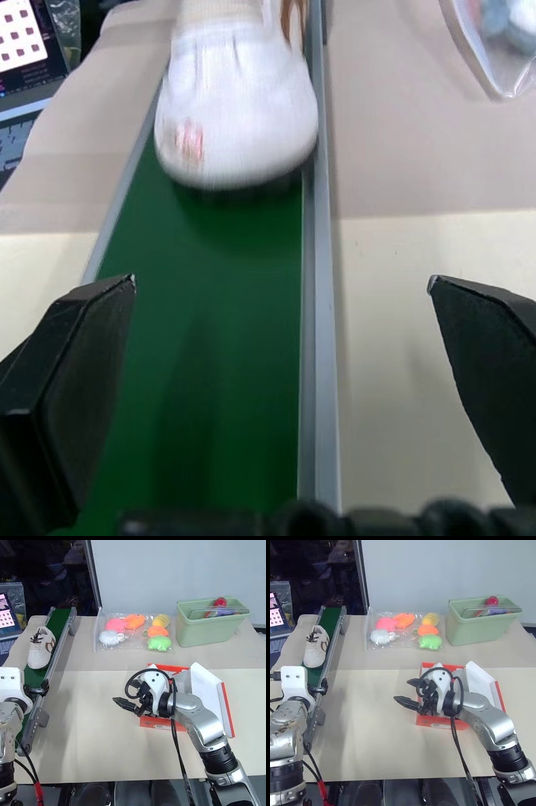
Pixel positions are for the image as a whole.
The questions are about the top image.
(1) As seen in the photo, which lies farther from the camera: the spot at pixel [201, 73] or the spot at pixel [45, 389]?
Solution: The spot at pixel [201, 73]
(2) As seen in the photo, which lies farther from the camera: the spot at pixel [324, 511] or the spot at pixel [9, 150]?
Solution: The spot at pixel [9, 150]
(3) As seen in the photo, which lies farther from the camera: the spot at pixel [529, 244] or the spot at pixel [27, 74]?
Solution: The spot at pixel [27, 74]
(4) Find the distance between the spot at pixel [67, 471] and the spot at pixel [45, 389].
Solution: 1.4 centimetres
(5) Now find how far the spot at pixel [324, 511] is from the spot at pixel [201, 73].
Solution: 18.4 centimetres
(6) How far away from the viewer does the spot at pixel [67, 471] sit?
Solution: 6.4 centimetres
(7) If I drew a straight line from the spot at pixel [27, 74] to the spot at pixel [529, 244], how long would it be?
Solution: 59.1 centimetres
